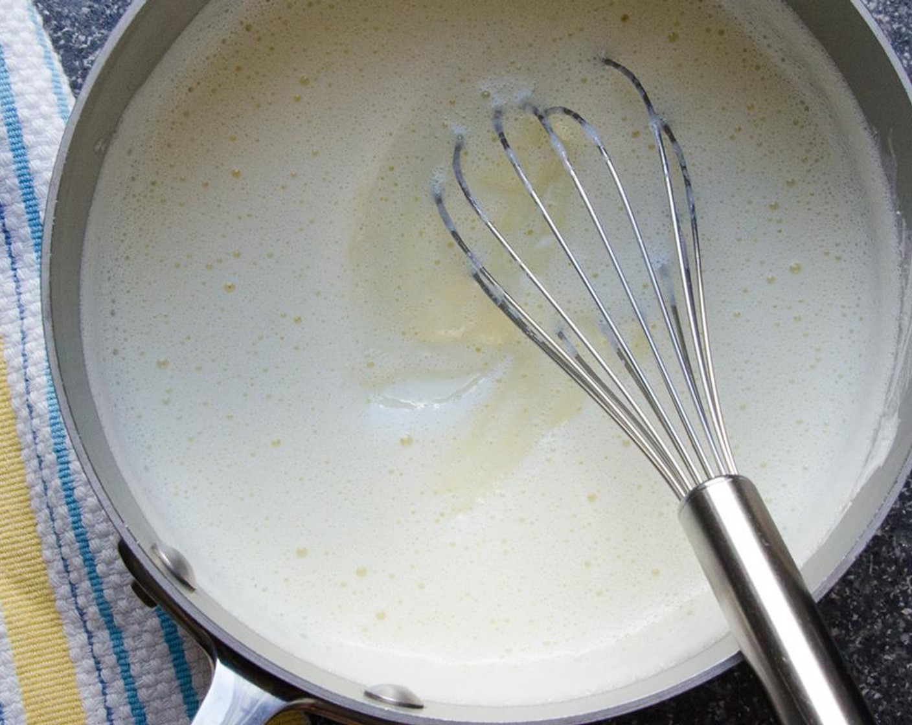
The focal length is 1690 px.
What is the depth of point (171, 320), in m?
0.501
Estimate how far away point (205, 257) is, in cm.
50.3
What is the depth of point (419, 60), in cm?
51.1
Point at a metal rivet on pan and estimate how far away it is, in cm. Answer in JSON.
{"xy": [394, 696], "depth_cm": 47.5}
